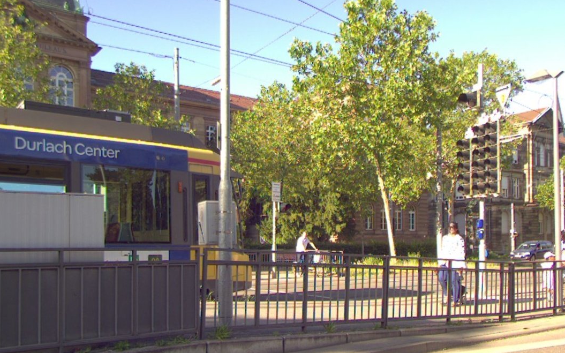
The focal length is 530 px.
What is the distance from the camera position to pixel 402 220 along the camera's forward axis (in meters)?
57.3

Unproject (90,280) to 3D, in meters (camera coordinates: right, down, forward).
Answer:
(-1.79, 0.93, 4.75)

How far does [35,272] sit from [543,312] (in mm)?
8635

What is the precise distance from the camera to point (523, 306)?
9.33 meters

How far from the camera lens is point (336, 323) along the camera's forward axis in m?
6.86

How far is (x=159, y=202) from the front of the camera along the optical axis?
920 cm

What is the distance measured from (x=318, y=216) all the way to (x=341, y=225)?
2695 mm

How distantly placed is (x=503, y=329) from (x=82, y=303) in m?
6.09

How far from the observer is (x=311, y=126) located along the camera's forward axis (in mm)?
24167

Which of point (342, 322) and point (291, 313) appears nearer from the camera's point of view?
point (342, 322)

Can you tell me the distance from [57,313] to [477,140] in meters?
10.8

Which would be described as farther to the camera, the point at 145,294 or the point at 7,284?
the point at 145,294

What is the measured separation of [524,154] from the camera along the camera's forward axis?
73.9m

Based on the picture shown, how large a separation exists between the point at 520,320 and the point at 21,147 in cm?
831

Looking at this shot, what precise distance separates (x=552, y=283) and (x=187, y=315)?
308 inches

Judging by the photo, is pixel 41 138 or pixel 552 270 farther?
pixel 552 270

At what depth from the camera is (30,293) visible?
4.41 meters

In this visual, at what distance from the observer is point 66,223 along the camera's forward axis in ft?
15.6

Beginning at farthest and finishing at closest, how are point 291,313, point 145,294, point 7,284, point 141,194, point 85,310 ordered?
1. point 141,194
2. point 291,313
3. point 145,294
4. point 85,310
5. point 7,284

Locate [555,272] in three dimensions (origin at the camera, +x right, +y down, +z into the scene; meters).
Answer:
(5.25, 1.80, 10.38)

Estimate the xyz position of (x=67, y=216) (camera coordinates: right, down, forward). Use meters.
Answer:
(-1.98, 0.34, 4.72)

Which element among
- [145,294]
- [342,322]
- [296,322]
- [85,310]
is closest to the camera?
[85,310]

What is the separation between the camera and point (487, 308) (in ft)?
32.7
